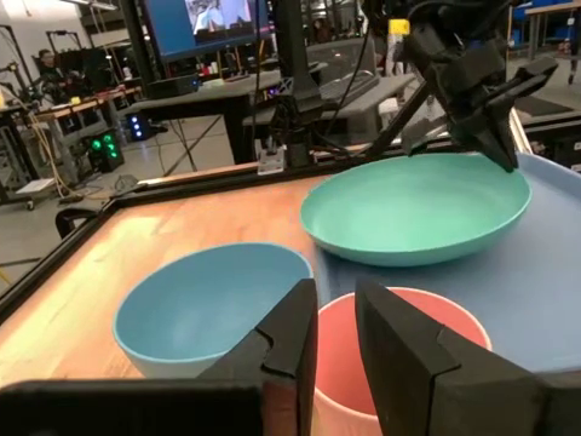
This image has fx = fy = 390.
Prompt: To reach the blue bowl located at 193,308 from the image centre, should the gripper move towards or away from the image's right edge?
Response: Away from

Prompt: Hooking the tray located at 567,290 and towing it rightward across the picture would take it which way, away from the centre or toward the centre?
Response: Away from the centre

